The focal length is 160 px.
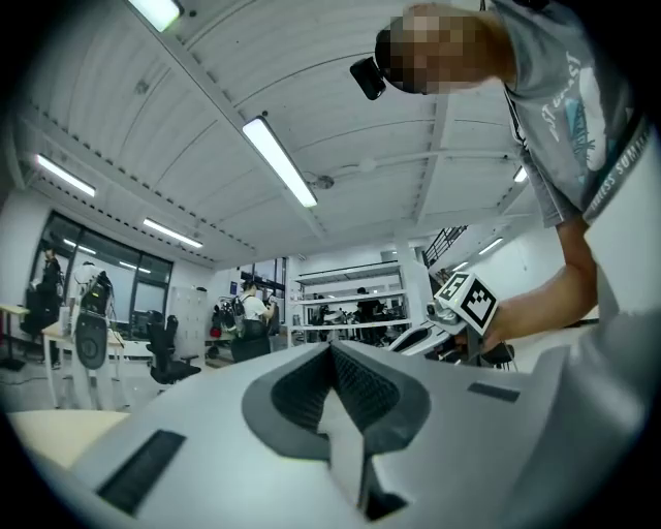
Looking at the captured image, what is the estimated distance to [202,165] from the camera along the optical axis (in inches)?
55.96

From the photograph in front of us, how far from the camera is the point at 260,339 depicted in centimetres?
126.3

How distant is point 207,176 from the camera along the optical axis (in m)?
1.583
